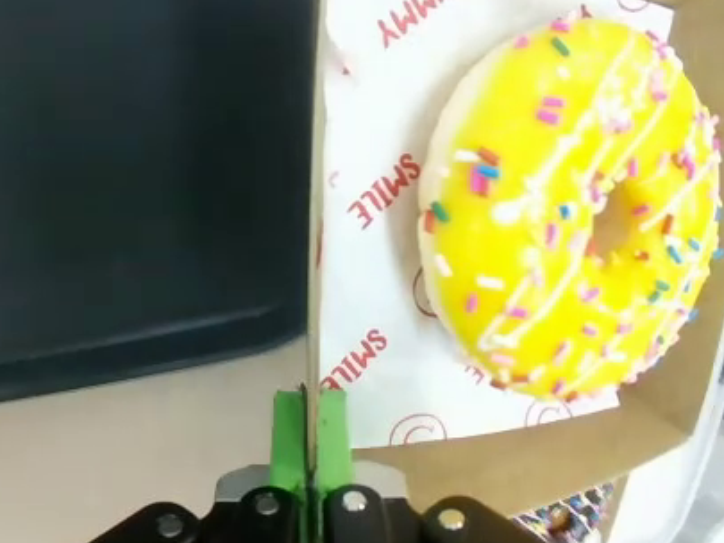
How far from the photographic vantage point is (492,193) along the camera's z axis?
0.125m

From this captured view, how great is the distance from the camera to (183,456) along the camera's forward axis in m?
0.300

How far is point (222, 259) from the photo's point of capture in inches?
10.75

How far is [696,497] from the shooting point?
1.629 ft

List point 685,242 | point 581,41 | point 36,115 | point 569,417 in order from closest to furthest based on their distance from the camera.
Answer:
1. point 581,41
2. point 685,242
3. point 569,417
4. point 36,115

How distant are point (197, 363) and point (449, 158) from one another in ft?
0.592

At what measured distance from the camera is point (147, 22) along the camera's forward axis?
0.227m

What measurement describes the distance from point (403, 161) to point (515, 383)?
0.057 metres

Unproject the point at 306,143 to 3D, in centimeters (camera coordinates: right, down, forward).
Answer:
(-2.3, -5.4, 27.0)

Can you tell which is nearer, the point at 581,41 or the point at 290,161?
the point at 581,41

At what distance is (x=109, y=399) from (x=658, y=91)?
0.822 feet

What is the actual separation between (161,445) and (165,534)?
0.211m

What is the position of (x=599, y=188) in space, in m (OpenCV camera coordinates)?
(0.052, -0.017, 0.134)

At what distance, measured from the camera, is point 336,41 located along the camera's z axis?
0.441 ft

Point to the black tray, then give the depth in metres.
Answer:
[18,95], 0.216 metres

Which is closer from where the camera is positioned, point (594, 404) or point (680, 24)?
point (680, 24)

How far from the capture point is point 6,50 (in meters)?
0.208

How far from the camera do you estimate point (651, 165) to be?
14.1 cm
